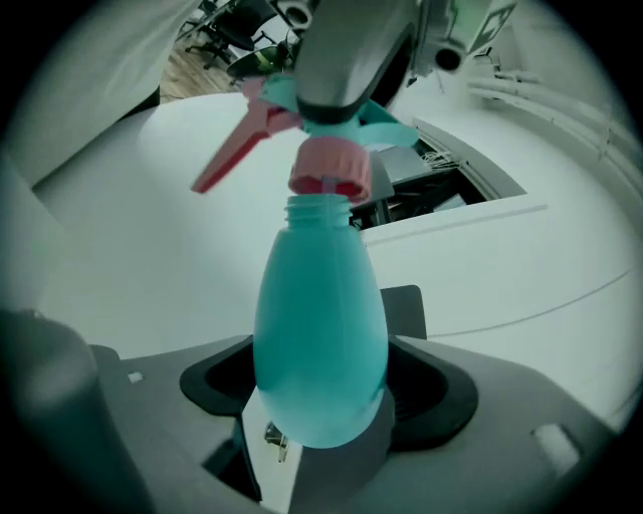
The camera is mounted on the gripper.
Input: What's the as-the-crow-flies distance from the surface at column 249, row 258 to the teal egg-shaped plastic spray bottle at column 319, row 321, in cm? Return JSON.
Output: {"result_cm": 22.4}
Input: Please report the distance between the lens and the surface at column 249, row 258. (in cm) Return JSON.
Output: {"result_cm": 25.0}
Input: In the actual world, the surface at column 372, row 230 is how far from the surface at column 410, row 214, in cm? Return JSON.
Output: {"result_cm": 83.3}
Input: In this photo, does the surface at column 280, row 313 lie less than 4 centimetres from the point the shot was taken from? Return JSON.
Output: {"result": false}
